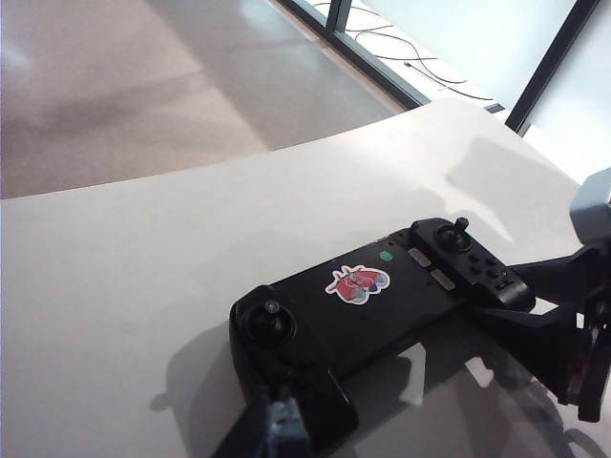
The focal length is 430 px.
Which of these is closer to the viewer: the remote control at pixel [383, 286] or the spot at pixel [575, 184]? remote control at pixel [383, 286]
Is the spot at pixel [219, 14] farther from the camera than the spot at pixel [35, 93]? yes
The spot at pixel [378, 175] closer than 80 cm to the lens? yes
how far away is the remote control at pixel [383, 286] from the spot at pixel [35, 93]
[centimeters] 163.4
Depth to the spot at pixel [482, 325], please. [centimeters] 32.2
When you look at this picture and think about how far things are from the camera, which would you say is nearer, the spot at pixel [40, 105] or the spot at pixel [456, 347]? spot at pixel [456, 347]
